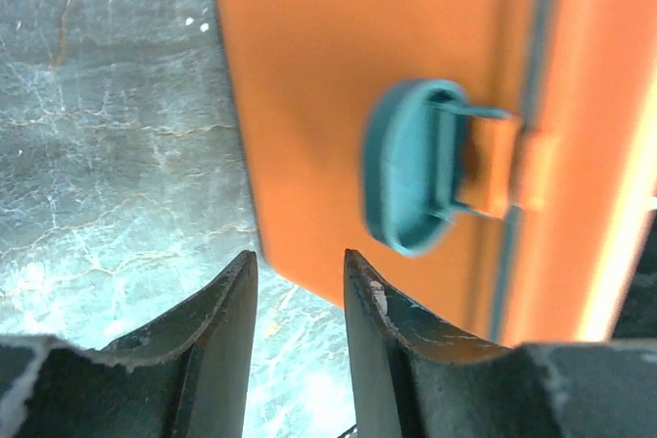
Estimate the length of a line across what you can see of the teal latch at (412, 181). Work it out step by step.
Actual size: about 4.5 cm
Endpoints: (388, 245), (450, 81)
Size in the image = sqrt((450 - 388)^2 + (245 - 81)^2) = 175 px
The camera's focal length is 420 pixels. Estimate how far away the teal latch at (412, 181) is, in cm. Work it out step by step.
Depth = focal length * actual size / size in the image = 420 * 4.5 / 175 = 10.8 cm
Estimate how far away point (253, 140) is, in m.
0.192
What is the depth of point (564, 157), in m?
0.105
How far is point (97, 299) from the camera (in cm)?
17.0
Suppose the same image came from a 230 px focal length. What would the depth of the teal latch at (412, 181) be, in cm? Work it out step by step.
Depth = focal length * actual size / size in the image = 230 * 4.5 / 175 = 5.9 cm
